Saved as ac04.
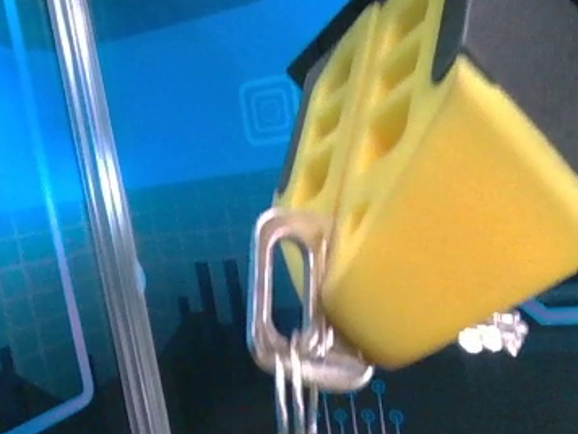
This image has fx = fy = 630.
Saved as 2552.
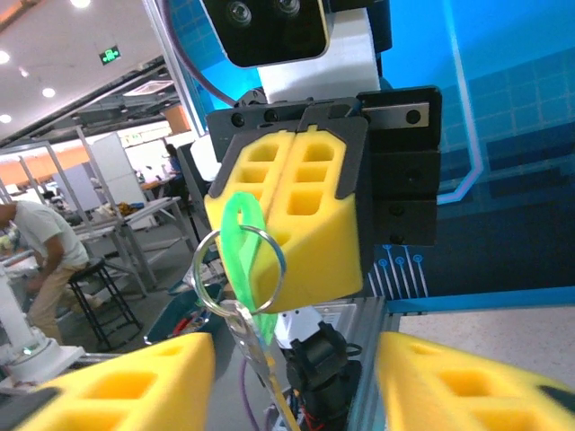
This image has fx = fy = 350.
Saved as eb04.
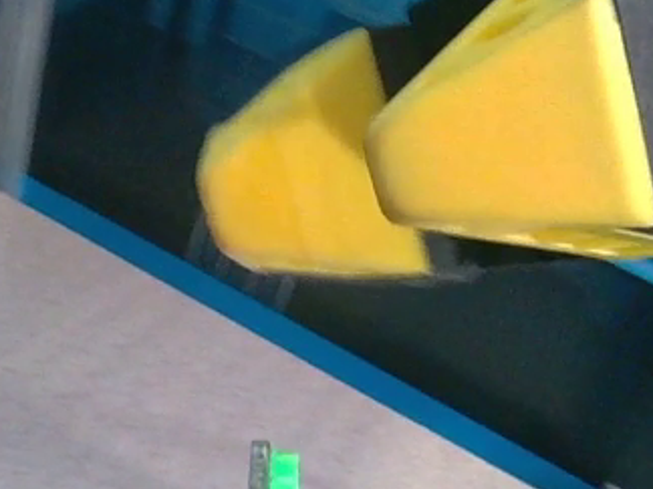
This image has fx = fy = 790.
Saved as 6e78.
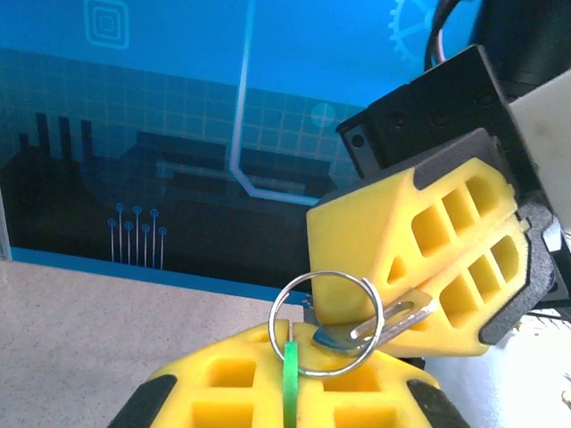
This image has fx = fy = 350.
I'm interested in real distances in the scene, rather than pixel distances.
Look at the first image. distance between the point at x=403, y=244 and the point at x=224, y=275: 74.6 cm
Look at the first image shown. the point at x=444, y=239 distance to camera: 8.3 cm
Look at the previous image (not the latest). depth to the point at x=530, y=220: 11.3 cm
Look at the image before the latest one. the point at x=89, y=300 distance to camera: 71.5 cm
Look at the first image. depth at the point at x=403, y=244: 8.3 cm
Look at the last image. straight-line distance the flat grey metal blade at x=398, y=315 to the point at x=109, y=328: 62.3 cm
